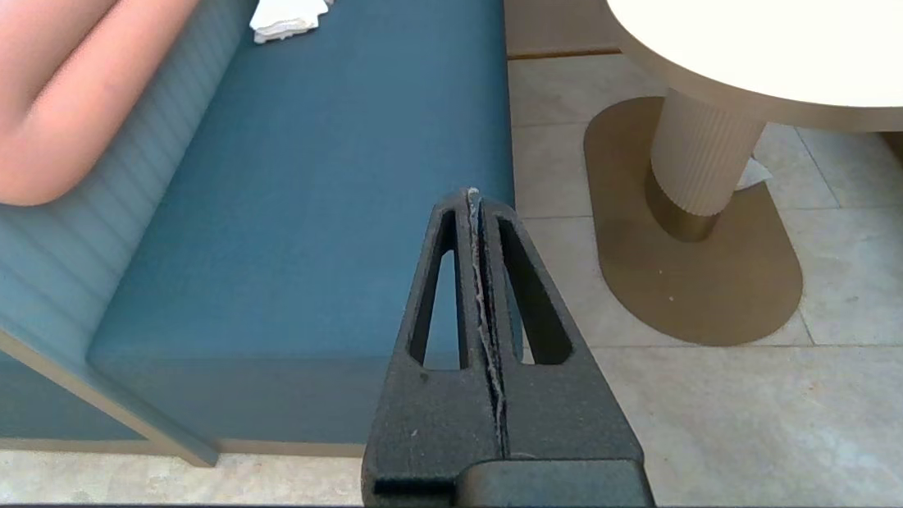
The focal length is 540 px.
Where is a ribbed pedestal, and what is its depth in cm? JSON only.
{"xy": [703, 165], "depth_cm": 99.7}
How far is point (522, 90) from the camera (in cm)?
153.9
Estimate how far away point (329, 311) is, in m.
0.60
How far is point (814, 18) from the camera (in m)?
0.39
